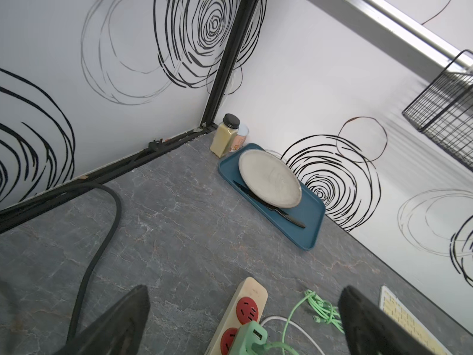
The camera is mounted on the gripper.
(1) Would moving the gripper 1 inch in its pointing direction leave it still before the plug seen at <251, 335>?
Solution: yes
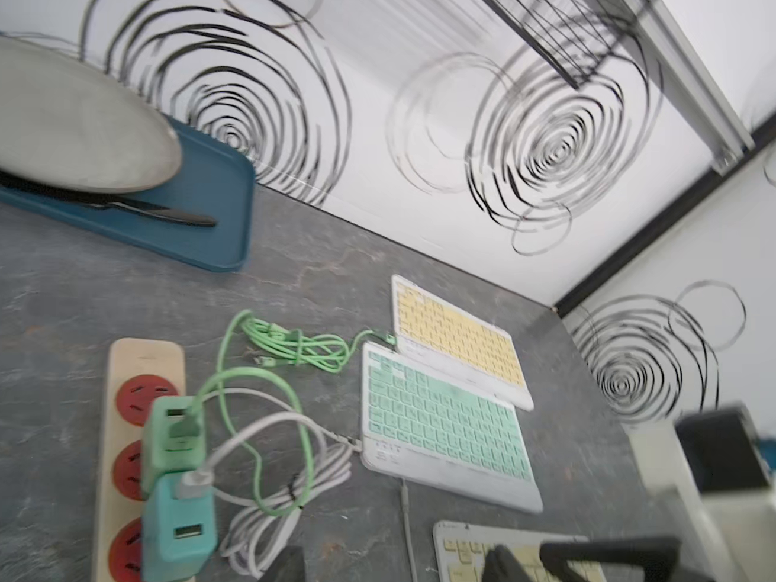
(2) Would moving the gripper 5.6 inches in its pointing direction leave it still before the plug seen at <173, 452>?
Solution: no
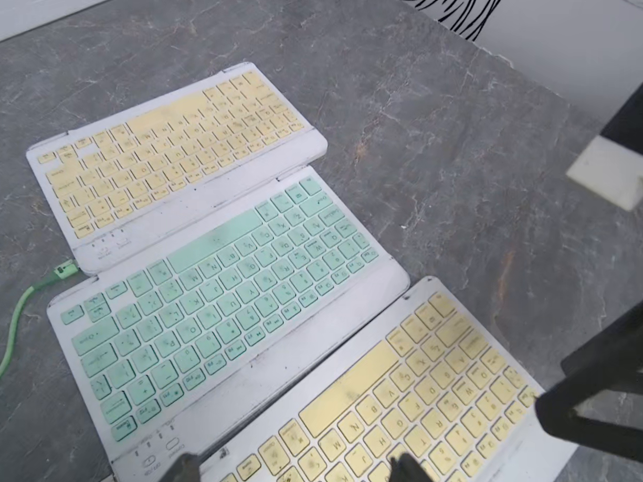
(3) Would moving the gripper 3 inches in its pointing direction leave it still before the green keyboard seen at <165, 331>?
Solution: yes
